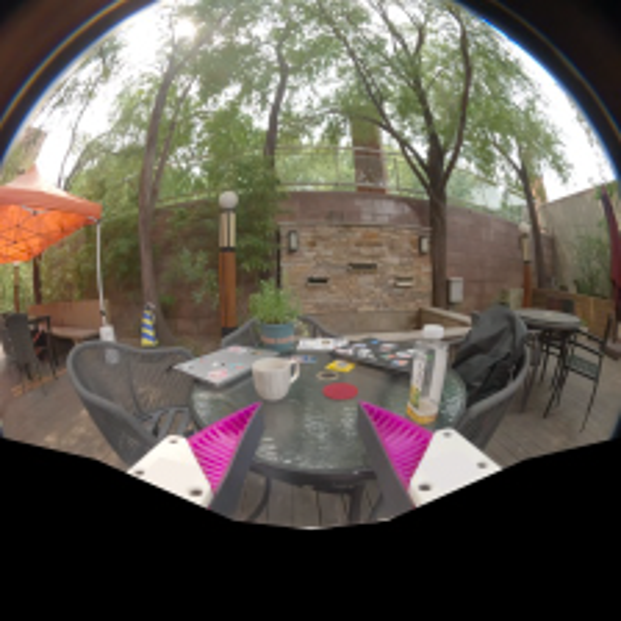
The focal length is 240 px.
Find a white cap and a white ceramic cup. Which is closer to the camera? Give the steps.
White cap: at (431, 331), depth ≈ 42.5 cm
White ceramic cup: at (273, 378), depth ≈ 52.6 cm
Depths: 42.5 < 52.6
Closer to the camera: white cap
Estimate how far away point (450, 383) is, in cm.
58.9
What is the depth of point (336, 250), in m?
3.545
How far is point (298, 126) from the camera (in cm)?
318.9
